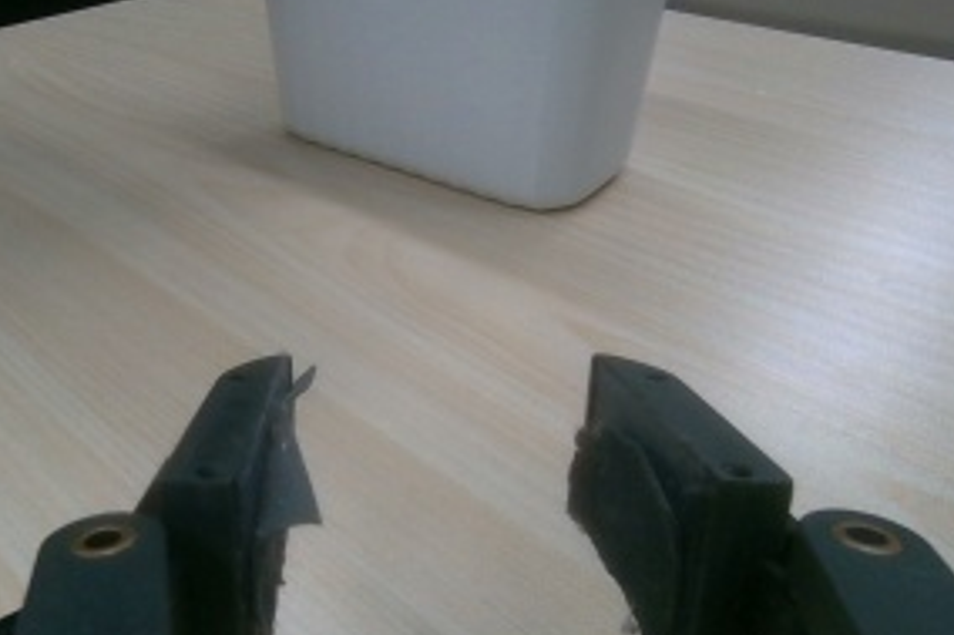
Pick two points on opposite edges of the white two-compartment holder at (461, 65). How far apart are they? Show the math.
Physical span ~ 14.1 cm
Edge pixels: (280, 83), (643, 83)
Span in the image = 643 - 280 = 363 px
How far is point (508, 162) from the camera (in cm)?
25.2
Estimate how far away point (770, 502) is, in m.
0.069
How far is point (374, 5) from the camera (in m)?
0.251
